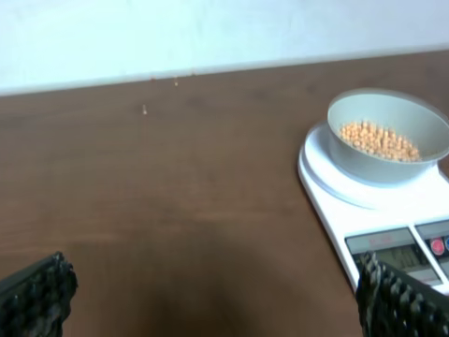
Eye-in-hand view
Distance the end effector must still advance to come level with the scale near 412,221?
0.170 m
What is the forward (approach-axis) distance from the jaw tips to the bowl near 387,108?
0.268 m
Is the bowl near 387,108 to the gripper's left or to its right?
right
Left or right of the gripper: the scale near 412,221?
right
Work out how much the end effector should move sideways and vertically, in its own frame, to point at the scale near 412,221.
0.189 m right / 0.102 m down
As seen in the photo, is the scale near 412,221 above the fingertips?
yes
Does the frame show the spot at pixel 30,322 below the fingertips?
yes
